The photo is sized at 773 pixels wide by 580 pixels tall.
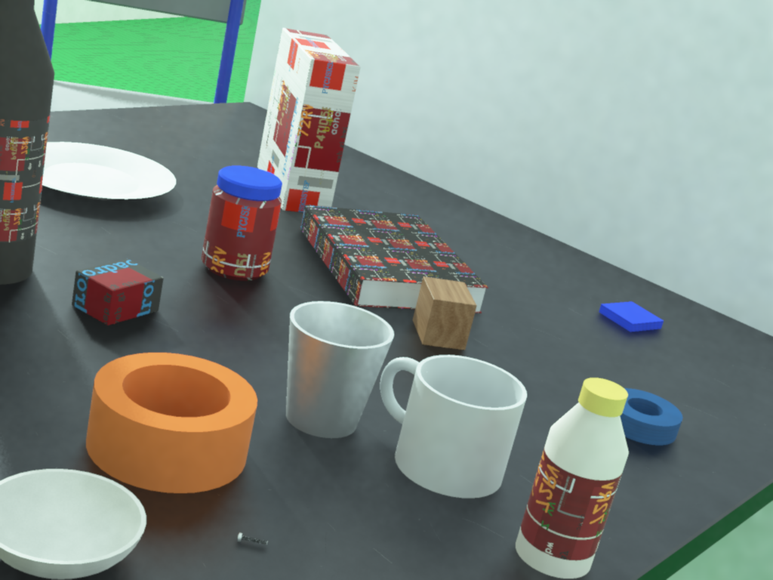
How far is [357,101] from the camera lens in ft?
5.549

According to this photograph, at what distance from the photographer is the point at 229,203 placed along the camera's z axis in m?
1.133

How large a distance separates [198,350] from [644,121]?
669 millimetres

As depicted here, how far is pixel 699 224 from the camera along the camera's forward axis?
1.388 metres

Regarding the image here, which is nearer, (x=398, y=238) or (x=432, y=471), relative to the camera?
(x=432, y=471)

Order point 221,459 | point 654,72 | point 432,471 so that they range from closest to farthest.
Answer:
point 221,459 < point 432,471 < point 654,72

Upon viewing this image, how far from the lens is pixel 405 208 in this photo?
1.498 m

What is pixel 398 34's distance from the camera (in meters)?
1.626

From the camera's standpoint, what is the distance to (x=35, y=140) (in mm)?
1007

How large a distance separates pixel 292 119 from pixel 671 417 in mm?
582

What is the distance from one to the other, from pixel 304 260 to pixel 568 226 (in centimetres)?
40.6

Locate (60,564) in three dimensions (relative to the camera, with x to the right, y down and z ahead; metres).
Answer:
(-0.182, 0.154, 0.663)

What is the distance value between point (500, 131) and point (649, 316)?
36.9 cm

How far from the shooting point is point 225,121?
66.79 inches

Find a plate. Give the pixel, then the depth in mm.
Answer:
(103,172), 1364 mm

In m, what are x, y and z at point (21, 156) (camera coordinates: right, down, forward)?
(-0.309, -0.113, 1.003)

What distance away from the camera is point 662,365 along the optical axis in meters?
1.198
